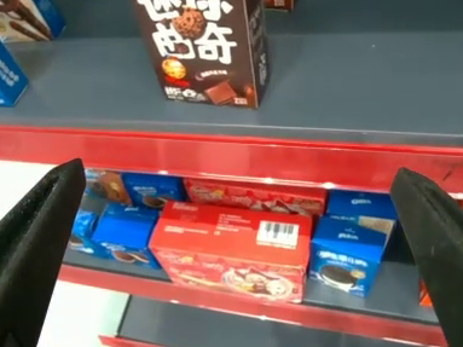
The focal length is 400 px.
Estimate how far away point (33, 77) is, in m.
0.44
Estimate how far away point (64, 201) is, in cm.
11.4
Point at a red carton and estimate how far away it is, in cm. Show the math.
Position in the image: (226, 249)
Edge pixels: (150, 243), (307, 260)
Span in the image = sqrt((307 - 150)**2 + (260 - 243)**2) = 158 px
True span ~ 23.9 cm
Depth = focal length * true span / span in the image = 400 * 23.9 / 158 = 60.5 cm
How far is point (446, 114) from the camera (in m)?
0.30
